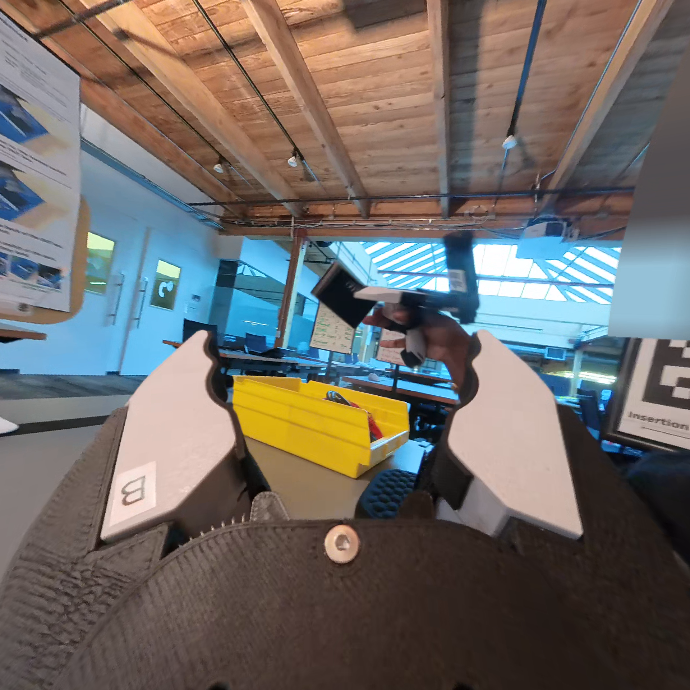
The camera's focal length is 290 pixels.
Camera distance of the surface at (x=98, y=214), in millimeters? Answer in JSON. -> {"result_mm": 3969}
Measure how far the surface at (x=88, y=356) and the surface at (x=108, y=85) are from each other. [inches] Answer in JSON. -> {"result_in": 132.0}
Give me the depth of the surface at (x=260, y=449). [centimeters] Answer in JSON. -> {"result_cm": 46.9}
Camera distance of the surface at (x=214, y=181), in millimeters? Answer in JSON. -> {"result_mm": 4845}
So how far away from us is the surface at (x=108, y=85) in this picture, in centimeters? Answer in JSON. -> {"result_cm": 330.0}
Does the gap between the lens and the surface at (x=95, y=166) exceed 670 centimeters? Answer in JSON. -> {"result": false}
